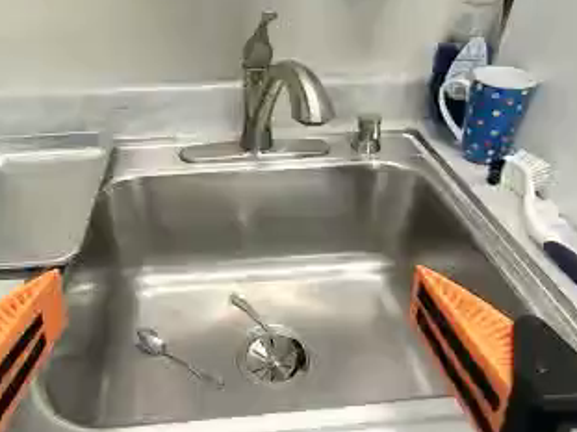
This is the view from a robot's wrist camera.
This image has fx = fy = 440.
What's the range from the camera to the sink at pixel (x=255, y=236)? Use a full sentence.
=> As far as I can tell, the sink at pixel (x=255, y=236) is 79.9 centimetres from the camera.
Which has the larger distance to the camera, point (x=153, y=197) or point (x=41, y=377)? Use a full sentence.
=> Of point (x=153, y=197) and point (x=41, y=377), the more distant from the viewpoint is point (x=153, y=197).
How far away from the viewer does the drain at pixel (x=273, y=358) sit? Use a full sentence.
=> The distance from the camera to the drain at pixel (x=273, y=358) is 71.5 centimetres.
Camera-wise, point (x=30, y=219) or point (x=433, y=21), which is closer? Use a full sentence.
=> Of point (x=30, y=219) and point (x=433, y=21), the lower depth value goes to point (x=30, y=219).
